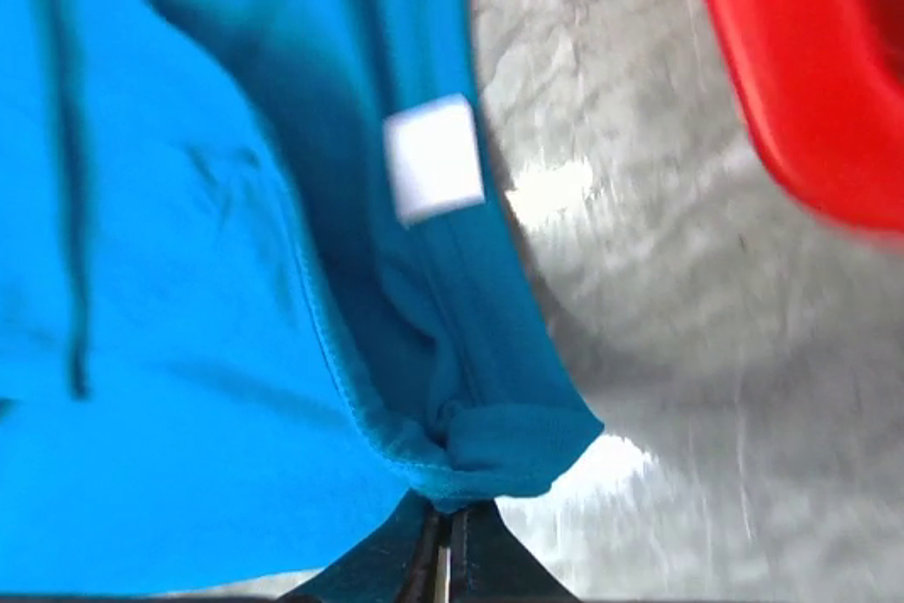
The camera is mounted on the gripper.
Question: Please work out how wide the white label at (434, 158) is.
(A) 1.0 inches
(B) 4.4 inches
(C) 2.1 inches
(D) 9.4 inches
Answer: (A) 1.0 inches

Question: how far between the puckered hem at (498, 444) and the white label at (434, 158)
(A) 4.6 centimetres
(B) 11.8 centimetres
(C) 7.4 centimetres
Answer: (C) 7.4 centimetres

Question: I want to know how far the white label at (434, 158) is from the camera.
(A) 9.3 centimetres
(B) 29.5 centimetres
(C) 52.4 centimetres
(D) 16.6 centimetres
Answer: (D) 16.6 centimetres

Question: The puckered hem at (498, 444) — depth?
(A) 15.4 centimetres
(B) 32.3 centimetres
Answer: (A) 15.4 centimetres

